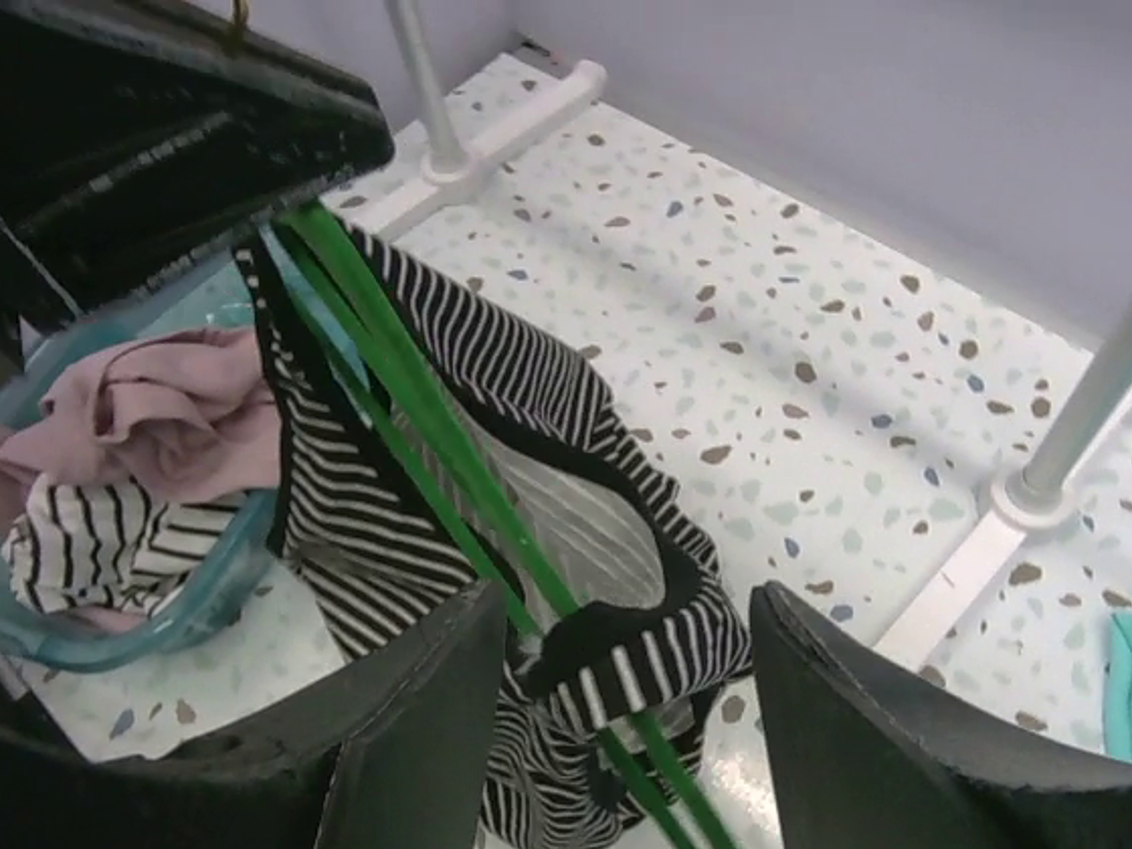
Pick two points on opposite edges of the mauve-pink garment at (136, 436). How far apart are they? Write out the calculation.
Actual size ≈ 9.4 cm
Endpoints: (118, 346), (147, 487)
Size in the image = sqrt((147 - 118)^2 + (487 - 346)^2) = 144 px
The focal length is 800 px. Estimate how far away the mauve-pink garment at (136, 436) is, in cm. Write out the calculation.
Distance = focal length * actual size / size in the image = 800 * 9.4 / 144 = 52.2 cm
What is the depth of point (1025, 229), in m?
0.62
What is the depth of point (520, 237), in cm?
71.9
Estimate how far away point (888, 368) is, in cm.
62.3
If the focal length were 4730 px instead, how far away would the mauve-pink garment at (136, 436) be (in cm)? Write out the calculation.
Distance = focal length * actual size / size in the image = 4730 * 9.4 / 144 = 308.8 cm
